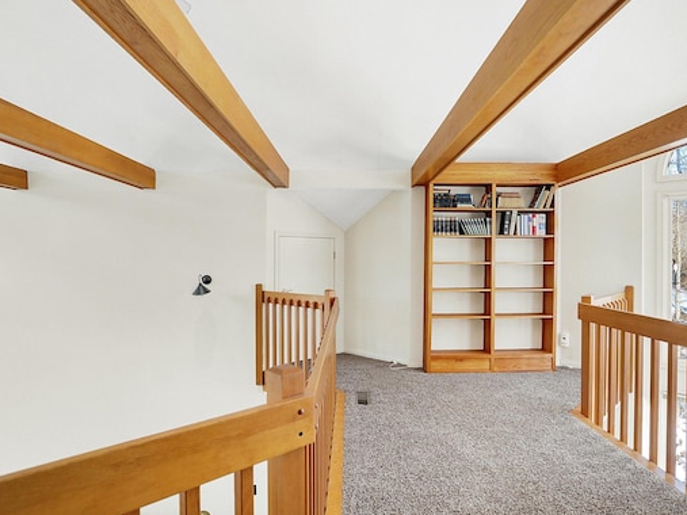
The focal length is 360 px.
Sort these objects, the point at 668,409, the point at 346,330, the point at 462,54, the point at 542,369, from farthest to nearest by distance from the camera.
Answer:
the point at 346,330 > the point at 542,369 > the point at 462,54 > the point at 668,409

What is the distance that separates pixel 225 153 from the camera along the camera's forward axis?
3749 millimetres

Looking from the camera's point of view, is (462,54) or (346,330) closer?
(462,54)

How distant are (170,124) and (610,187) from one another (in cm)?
450

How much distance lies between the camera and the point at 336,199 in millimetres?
4258

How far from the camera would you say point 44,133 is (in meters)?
2.54

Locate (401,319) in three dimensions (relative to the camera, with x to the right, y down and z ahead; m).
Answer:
(0.66, 0.70, 3.99)

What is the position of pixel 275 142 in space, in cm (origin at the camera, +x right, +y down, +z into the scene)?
(-63, -108, 343)

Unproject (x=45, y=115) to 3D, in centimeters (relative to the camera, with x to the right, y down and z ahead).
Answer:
(-248, -118, 311)

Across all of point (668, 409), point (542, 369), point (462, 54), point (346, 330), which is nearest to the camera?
point (668, 409)

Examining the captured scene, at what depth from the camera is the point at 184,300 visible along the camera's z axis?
3.97 meters

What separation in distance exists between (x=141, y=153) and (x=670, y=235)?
546 centimetres

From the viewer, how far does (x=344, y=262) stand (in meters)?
4.88

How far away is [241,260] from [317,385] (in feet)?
10.0

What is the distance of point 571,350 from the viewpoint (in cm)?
385

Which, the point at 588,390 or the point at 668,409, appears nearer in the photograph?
the point at 668,409

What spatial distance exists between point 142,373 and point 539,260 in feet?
14.6

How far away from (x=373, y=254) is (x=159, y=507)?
353 cm

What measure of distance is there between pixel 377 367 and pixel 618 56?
3.26m

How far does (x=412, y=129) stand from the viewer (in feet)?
10.3

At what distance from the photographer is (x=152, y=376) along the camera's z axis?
394 centimetres

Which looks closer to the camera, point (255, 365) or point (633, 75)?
point (633, 75)

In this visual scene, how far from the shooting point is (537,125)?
9.92 ft
